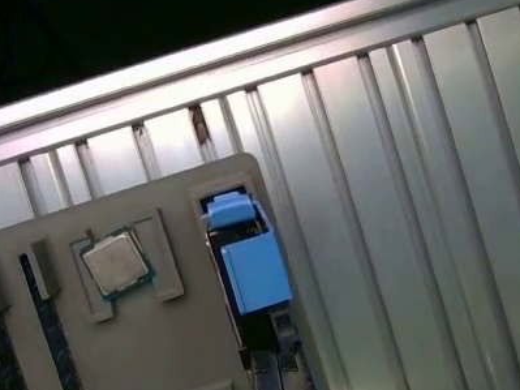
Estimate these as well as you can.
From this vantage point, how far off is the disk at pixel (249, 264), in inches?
Around 7.5in.
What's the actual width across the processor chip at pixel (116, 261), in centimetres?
About 3.5cm.
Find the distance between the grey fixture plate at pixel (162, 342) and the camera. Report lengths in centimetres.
The grey fixture plate at pixel (162, 342) sits about 34.0cm away.
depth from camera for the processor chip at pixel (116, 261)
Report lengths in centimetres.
The processor chip at pixel (116, 261) sits about 32.6cm away.
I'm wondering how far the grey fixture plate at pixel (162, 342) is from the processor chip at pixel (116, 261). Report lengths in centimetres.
My estimate is 6.4cm.
